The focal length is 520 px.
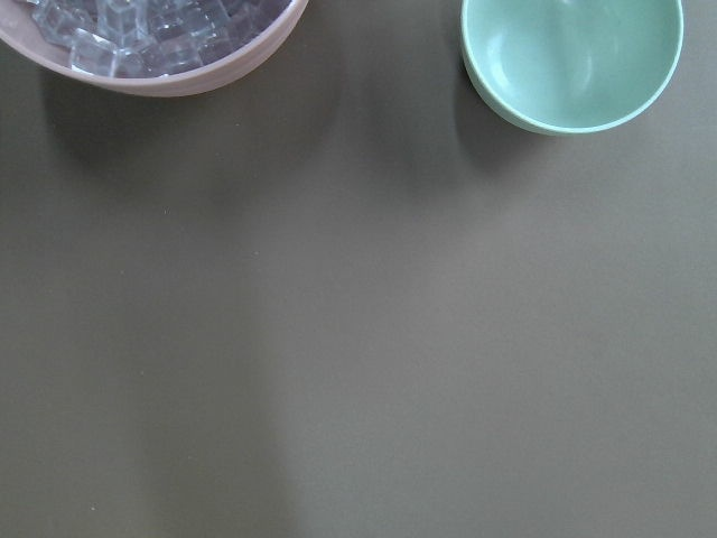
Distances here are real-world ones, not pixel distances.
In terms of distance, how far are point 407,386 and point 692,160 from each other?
0.258 meters

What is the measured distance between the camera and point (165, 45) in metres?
0.297

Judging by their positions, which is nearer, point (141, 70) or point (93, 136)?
point (141, 70)

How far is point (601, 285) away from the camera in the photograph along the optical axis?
1.191 feet

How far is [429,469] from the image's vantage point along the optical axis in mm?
355

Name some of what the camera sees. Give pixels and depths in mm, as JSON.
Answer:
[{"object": "mint-green bowl", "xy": [571, 67], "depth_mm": 356}]

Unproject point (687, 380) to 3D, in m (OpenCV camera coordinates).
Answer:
(0.231, 0.080, 0.365)

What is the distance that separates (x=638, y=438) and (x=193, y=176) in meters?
0.357

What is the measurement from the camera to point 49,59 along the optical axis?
0.278 m

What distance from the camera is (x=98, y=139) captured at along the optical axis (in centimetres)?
34.8

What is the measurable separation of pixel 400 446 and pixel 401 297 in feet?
0.334

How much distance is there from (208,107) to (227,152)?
0.034 metres

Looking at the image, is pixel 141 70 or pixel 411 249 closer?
pixel 141 70

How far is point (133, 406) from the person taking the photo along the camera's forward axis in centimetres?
34.6

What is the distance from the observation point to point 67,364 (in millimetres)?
345

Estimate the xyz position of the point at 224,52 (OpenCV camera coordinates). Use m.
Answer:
(-0.078, -0.124, 0.298)

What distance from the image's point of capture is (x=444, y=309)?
1.174 feet
